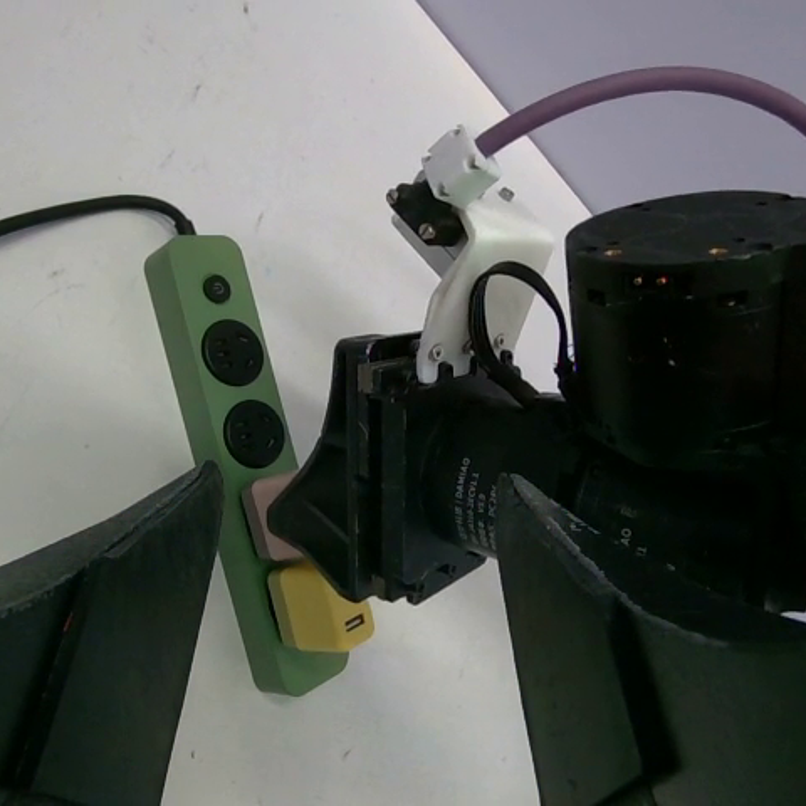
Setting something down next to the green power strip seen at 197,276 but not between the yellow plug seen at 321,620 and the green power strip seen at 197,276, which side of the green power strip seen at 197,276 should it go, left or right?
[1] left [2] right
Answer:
[1]
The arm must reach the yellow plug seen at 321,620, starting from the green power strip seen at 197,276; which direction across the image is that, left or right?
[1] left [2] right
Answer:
[2]
